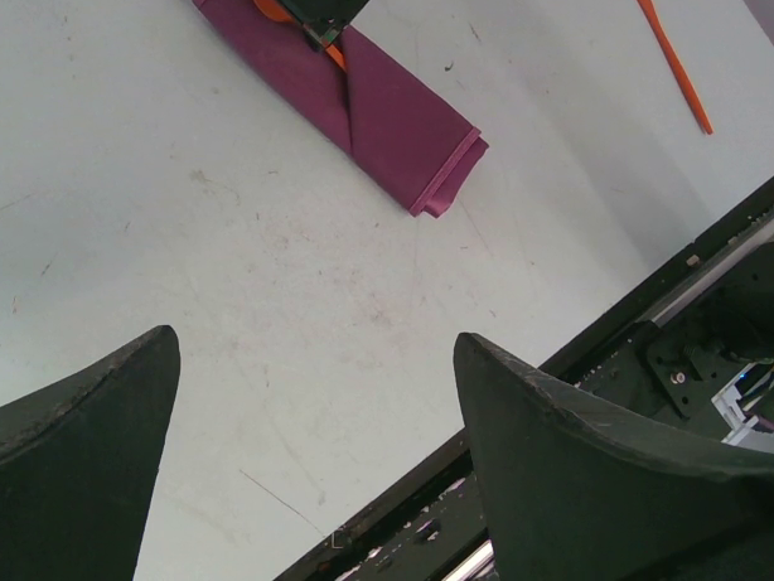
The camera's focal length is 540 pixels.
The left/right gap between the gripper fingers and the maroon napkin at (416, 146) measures 8.0 cm right.
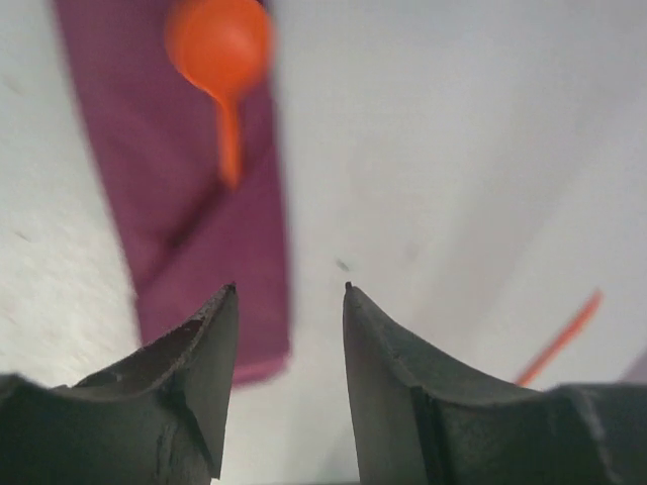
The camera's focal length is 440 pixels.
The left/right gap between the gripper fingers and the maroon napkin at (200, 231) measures 4.7 cm left.
